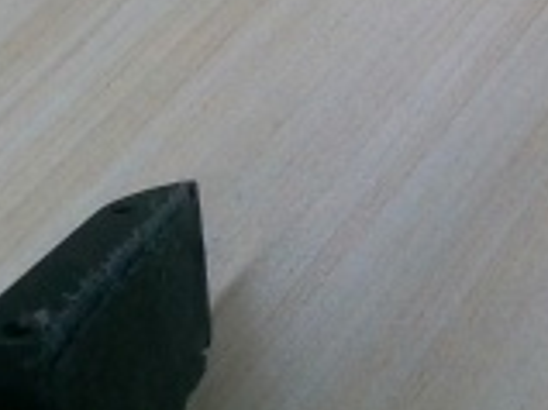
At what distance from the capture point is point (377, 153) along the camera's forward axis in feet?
0.381

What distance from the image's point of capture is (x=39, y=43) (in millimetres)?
138

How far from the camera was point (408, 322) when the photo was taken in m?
0.103

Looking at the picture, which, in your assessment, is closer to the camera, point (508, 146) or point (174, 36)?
point (508, 146)

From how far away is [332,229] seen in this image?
4.41 inches

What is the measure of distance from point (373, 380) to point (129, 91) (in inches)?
2.48

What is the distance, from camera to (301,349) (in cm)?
10.5

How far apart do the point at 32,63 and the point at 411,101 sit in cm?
6.4

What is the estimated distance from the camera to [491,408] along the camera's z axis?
9.6 centimetres

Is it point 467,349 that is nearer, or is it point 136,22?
point 467,349

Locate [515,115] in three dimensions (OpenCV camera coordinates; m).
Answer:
(0.038, -0.014, 0.114)

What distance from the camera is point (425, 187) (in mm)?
112

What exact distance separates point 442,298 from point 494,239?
12 mm

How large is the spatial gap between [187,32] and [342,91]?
0.030m

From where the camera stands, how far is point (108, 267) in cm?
7.5

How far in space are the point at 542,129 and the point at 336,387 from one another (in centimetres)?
5.1

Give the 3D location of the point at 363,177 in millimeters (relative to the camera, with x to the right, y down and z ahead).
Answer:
(14, -4, 115)

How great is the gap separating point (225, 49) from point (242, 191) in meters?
0.027

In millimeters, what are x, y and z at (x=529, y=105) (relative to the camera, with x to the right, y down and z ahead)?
(41, -16, 115)

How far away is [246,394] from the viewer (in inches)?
4.08
